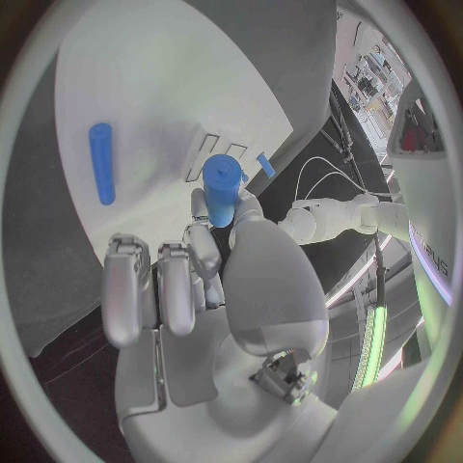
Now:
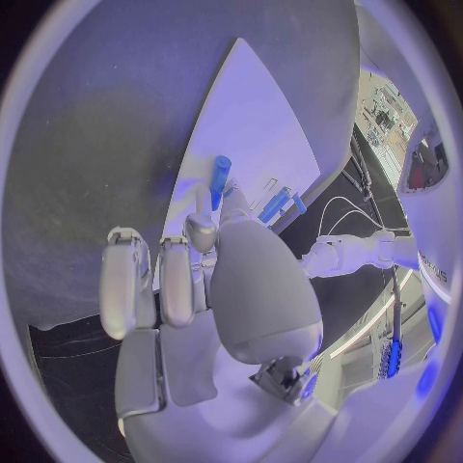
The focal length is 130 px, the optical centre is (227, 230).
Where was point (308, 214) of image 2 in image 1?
[284, 176]
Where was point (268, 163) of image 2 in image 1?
[201, 117]
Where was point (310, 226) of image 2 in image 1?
[283, 188]
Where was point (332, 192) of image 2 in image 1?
[309, 152]
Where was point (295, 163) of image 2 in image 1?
[251, 115]
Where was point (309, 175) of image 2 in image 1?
[276, 131]
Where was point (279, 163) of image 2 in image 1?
[221, 115]
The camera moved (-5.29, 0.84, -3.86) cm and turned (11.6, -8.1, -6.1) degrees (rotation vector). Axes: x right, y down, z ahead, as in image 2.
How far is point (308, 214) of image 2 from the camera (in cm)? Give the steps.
In image 1: (284, 176)
Lens distortion: too large to triangulate
Estimated depth ≈ 74.1 cm
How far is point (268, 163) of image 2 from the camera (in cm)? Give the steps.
In image 1: (201, 117)
Lens distortion: too large to triangulate
Estimated depth ≈ 15.3 cm
